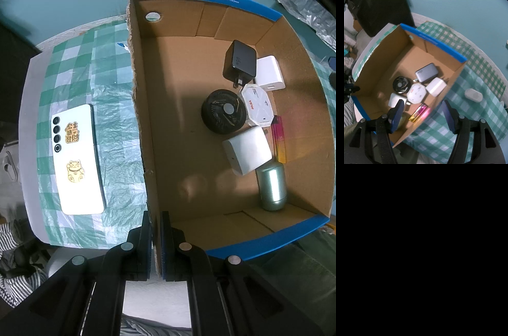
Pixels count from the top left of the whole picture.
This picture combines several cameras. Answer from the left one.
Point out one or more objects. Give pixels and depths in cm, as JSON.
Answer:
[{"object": "green-and-white checkered plastic tablecloth", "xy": [115, 145], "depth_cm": 20.8}]

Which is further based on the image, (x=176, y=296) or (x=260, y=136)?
(x=176, y=296)

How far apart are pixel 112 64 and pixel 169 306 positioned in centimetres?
65.8

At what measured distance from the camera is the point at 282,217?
0.17 meters

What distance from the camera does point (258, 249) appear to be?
0.377 ft

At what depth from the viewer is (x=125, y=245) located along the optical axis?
0.252 feet

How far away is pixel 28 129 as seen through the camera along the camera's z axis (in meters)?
0.20

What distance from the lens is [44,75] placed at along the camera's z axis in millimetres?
190

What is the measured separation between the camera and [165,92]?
206mm

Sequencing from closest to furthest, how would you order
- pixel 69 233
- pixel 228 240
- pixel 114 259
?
1. pixel 114 259
2. pixel 228 240
3. pixel 69 233

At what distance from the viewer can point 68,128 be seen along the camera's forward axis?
0.20 meters

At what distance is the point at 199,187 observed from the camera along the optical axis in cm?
21.6

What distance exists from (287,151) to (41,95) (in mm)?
432

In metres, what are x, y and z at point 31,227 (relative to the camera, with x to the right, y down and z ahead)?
(-0.261, 0.114, 0.205)

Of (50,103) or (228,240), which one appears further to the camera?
(50,103)

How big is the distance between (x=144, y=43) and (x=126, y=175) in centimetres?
21.6

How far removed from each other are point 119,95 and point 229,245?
0.23 meters

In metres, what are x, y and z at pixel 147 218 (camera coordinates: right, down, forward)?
(-0.014, 0.036, 0.108)
